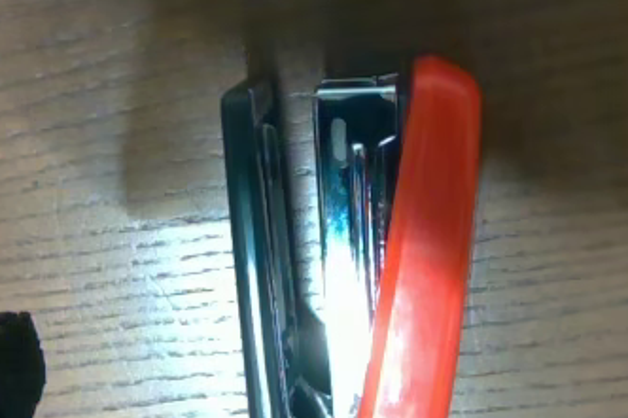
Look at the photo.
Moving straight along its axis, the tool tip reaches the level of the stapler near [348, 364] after 1.1 centimetres.
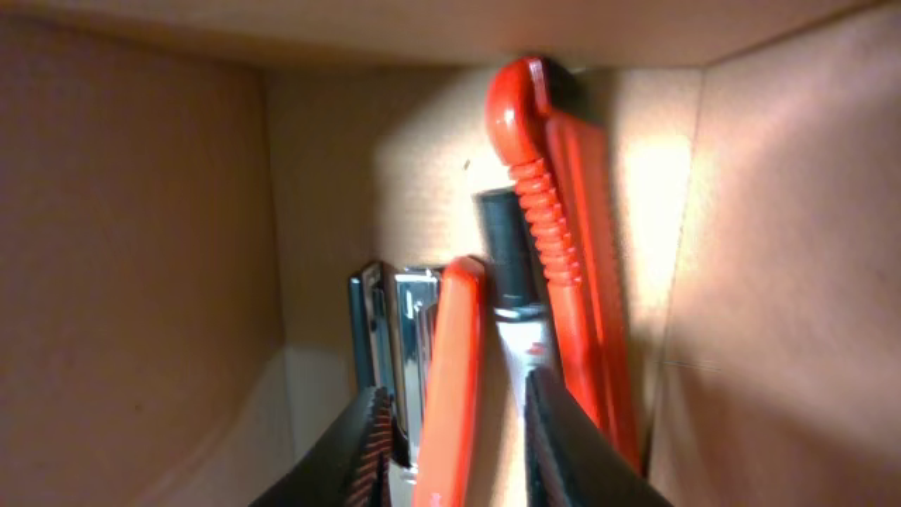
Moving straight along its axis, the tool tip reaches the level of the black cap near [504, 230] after 4.2 centimetres.
